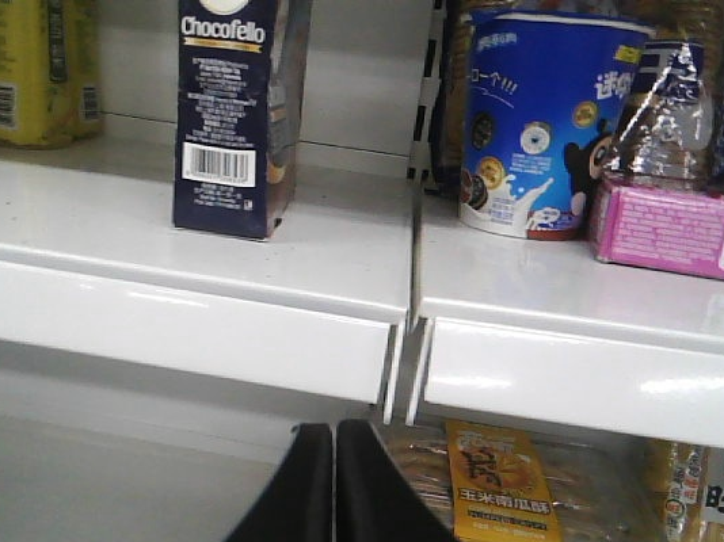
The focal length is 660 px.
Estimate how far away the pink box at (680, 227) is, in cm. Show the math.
True size ≈ 3.6 cm
Edge pixels: (674, 272), (686, 191)
Size in pixels = √((686 - 674)² + (272 - 191)²) = 82 px
Distance from the camera = focal length · true size / size in pixels = 660 · 3.6 / 82 = 29.0 cm
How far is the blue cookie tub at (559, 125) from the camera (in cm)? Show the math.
True size ≈ 7.5 cm
Edge pixels: (466, 114), (614, 133)
Size in pixels = √((614 - 466)² + (133 - 114)²) = 149 px
Distance from the camera = focal length · true size / size in pixels = 660 · 7.5 / 149 = 33.2 cm
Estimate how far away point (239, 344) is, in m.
0.234
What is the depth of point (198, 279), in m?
0.241
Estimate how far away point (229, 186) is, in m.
0.286
